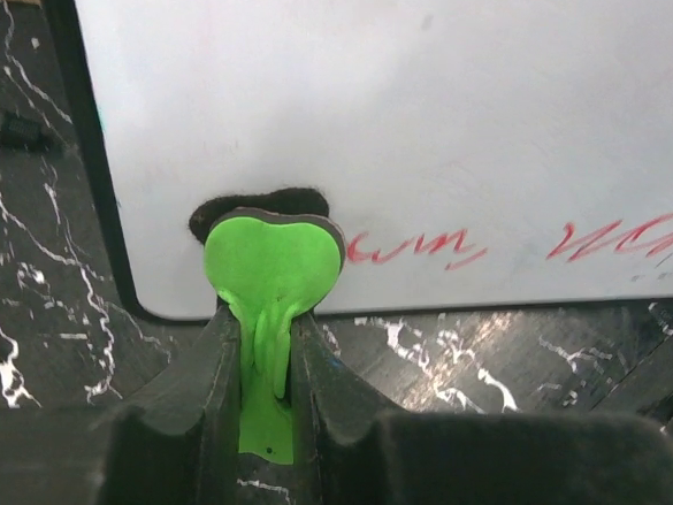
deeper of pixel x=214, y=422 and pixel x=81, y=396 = pixel x=81, y=396
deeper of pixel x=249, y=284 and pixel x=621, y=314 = pixel x=621, y=314
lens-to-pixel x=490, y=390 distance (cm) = 30.2
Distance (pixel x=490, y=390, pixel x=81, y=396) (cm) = 24.6
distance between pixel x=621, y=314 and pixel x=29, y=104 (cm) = 39.7
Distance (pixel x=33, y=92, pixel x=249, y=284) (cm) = 28.7
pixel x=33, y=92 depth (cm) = 31.2
